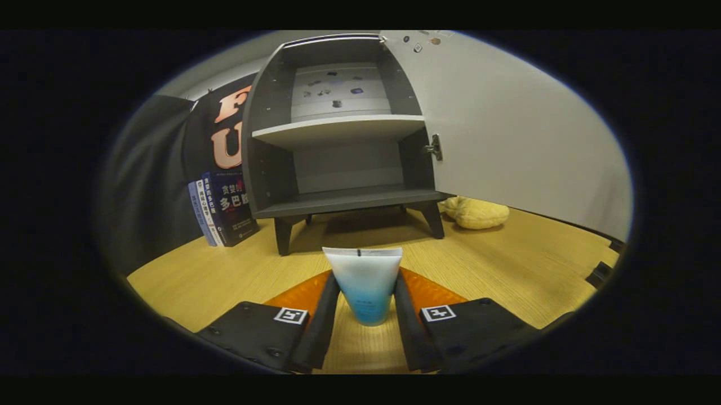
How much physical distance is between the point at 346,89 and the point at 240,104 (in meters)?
0.663

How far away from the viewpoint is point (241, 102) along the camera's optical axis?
677 mm

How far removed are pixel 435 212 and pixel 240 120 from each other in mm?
1058

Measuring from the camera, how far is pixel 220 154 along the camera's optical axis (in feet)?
2.501

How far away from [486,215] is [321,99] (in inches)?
25.83

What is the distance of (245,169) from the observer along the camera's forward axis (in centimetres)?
27.8

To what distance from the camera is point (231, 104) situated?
672 mm

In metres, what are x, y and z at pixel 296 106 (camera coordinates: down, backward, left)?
(-0.422, -0.525, 0.249)

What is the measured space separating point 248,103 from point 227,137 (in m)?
0.718

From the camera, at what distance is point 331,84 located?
52.6 cm

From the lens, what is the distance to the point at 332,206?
293mm

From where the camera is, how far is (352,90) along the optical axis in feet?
1.775

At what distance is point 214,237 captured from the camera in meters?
0.379

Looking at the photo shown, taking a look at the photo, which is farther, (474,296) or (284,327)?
(474,296)

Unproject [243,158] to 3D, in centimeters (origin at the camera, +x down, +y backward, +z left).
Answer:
(-11.0, -27.5, 22.6)
